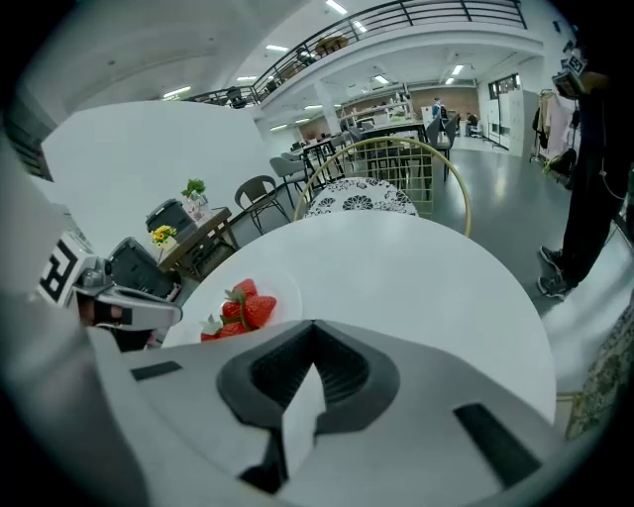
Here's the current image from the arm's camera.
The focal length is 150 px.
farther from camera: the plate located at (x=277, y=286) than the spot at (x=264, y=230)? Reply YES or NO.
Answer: NO
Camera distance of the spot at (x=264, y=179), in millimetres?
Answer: ~1778 millimetres
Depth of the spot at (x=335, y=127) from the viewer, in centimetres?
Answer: ~334.0 centimetres
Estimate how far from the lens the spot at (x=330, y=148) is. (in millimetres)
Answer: ~2249 millimetres
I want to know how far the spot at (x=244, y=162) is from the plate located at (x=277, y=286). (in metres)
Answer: ~3.331 metres
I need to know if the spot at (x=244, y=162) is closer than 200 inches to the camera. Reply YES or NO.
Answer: YES
